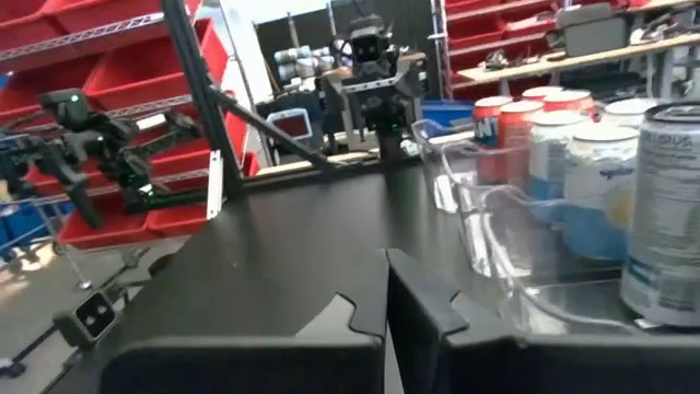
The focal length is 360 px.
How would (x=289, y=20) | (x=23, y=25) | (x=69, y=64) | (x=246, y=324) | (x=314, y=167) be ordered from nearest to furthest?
(x=246, y=324), (x=314, y=167), (x=23, y=25), (x=69, y=64), (x=289, y=20)

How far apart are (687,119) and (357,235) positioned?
1.197 feet

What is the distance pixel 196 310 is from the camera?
16.23 inches

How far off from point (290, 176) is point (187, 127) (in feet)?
1.265

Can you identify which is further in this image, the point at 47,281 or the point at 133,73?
the point at 47,281

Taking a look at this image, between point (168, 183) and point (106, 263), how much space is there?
1.316 metres

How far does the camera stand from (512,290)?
341mm

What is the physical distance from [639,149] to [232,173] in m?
0.701

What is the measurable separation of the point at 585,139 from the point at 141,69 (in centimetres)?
197.7

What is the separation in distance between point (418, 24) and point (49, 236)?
388.9 cm

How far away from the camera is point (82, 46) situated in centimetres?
149.4

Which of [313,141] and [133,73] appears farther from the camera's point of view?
[313,141]

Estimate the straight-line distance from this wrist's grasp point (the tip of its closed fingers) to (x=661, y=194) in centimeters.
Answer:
24.2

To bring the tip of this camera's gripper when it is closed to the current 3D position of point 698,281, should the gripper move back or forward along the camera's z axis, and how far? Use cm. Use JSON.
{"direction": "forward", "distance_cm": 13.5}

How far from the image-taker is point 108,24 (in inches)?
57.71

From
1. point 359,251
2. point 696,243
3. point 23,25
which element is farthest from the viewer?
point 23,25

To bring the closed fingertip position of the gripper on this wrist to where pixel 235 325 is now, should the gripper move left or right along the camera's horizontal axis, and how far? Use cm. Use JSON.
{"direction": "left", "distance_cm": 13.0}

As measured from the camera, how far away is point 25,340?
6.123 ft

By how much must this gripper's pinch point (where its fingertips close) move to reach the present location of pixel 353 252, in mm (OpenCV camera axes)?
(-4, 52, 359)

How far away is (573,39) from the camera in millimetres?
2374

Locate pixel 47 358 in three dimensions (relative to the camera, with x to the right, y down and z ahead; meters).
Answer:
(-1.483, 0.785, 1.727)

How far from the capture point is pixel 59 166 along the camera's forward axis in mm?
649

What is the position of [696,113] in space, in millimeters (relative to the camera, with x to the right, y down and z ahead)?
(229, -56, 232)

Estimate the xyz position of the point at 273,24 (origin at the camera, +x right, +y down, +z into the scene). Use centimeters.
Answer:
(-94.2, -218.5, 442.3)

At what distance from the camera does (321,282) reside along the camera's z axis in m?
0.417

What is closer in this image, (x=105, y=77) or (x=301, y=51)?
(x=105, y=77)

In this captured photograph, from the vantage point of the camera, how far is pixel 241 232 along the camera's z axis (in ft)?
1.972
